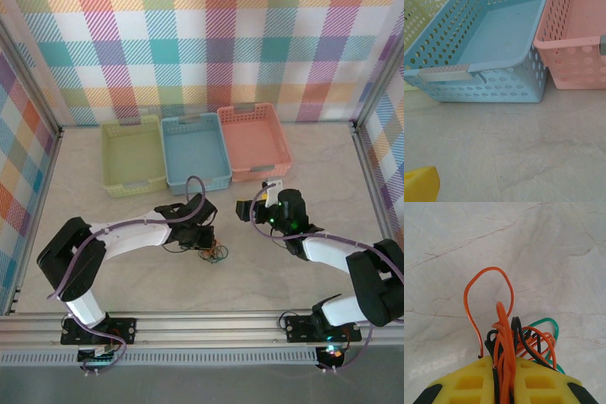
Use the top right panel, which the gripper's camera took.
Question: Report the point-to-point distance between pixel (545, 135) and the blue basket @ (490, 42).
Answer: 0.236 m

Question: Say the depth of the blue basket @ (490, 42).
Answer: 0.373 m

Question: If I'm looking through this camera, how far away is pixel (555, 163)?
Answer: 0.188 m

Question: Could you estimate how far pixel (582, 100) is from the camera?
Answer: 0.217 m

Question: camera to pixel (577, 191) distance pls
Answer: 0.164 m

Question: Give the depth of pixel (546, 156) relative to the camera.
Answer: 0.196 m

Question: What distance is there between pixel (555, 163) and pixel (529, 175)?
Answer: 0.030 m

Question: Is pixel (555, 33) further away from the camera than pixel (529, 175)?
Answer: yes

